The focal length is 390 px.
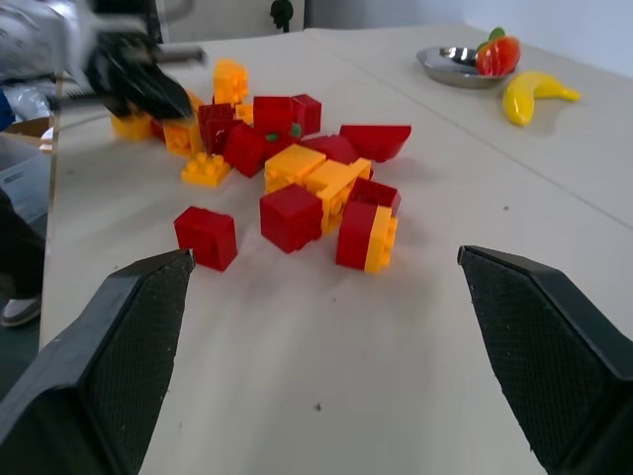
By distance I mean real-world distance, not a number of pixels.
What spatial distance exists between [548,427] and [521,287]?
0.083 feet

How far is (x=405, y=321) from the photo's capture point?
0.714 feet

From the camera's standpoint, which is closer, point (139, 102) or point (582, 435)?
point (582, 435)

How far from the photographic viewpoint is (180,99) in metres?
0.280

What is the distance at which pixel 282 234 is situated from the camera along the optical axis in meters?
0.249

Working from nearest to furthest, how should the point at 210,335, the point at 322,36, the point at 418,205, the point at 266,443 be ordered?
the point at 266,443, the point at 210,335, the point at 418,205, the point at 322,36

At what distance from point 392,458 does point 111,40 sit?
0.309 meters

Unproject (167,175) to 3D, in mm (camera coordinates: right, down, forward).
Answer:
(-120, -49, 323)

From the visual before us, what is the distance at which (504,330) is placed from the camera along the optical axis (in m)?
0.083

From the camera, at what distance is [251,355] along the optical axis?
0.197 m

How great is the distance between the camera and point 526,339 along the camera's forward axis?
7.5 centimetres

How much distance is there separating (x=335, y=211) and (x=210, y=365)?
0.421 ft

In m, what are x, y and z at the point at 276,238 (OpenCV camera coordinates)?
(-0.024, 0.003, 0.257)

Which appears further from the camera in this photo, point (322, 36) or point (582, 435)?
point (322, 36)

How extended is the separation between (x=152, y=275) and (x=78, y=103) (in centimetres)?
28.4

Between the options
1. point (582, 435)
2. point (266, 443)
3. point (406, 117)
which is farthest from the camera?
point (406, 117)

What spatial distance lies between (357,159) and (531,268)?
245mm

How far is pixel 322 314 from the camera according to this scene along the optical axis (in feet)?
0.720

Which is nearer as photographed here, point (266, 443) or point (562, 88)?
point (266, 443)

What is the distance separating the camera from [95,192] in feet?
0.984

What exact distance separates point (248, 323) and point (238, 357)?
22mm

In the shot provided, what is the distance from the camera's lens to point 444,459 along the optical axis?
0.159 metres

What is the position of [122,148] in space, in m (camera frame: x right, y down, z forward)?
(-0.174, -0.078, 0.354)
